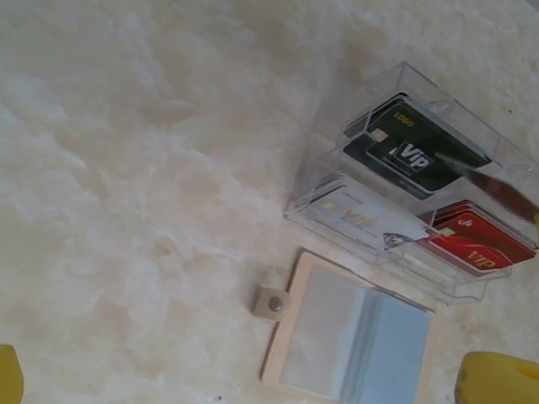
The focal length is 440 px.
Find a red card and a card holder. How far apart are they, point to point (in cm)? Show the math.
Red card: at (472, 246), depth ≈ 36.0 cm
Card holder: at (333, 151), depth ≈ 32.3 cm
Offset across the image ≈ 14.4 cm
Depth offset = 36.0 − 32.3 = 3.7 cm
Distance = √(offset across the image² + depth offset²) = √(14.4² + 3.7²) = 14.9 cm
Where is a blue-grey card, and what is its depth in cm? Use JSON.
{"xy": [391, 354], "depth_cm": 36.1}
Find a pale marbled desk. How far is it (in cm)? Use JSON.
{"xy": [54, 106], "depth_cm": 28.5}
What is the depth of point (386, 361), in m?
0.359
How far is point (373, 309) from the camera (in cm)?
36.1
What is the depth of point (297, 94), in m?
0.369
